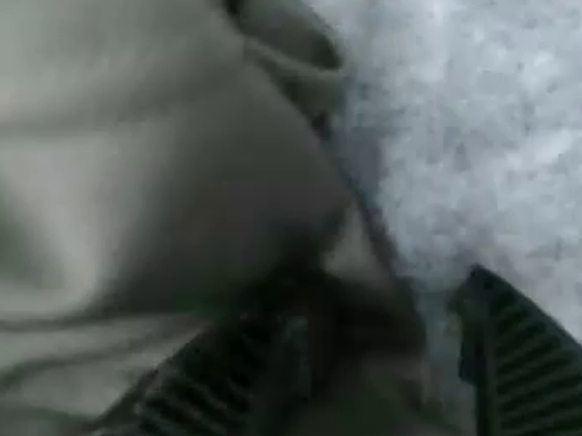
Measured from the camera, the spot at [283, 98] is 10.7 cm away.
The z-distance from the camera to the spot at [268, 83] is 10.6 cm.
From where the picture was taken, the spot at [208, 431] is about 9.8 cm away.
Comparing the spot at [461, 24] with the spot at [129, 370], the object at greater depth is the spot at [129, 370].
